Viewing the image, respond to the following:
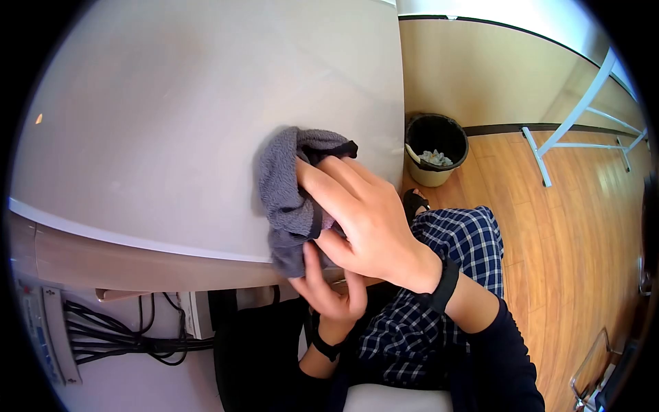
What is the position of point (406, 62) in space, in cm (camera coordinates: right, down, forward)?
(24.5, -55.2, 53.9)

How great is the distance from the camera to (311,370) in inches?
12.00

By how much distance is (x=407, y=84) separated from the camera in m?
0.630

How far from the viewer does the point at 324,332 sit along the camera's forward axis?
10.80 inches

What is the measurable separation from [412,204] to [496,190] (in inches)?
22.53

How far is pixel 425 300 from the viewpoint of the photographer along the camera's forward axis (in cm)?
18.9

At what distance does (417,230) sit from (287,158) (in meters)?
0.627

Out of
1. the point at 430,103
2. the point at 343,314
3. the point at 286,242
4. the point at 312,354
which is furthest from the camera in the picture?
the point at 430,103

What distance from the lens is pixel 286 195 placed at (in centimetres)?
12.7

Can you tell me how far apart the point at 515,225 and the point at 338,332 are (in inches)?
44.42

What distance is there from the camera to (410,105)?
2.387ft

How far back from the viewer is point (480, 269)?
0.332m

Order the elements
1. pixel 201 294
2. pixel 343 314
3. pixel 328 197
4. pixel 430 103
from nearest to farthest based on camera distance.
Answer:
pixel 328 197
pixel 343 314
pixel 201 294
pixel 430 103

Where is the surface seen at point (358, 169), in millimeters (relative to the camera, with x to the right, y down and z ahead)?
(18, -42, 159)

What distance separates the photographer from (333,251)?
0.165 m

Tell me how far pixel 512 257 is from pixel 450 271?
1010 millimetres

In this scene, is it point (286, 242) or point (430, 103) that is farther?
point (430, 103)

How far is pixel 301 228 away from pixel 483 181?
1.180 metres

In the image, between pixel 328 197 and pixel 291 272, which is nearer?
pixel 328 197

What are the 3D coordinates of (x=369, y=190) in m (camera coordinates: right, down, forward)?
(0.024, -0.024, 0.148)

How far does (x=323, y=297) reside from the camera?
192 millimetres

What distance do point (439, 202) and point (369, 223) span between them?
3.257ft
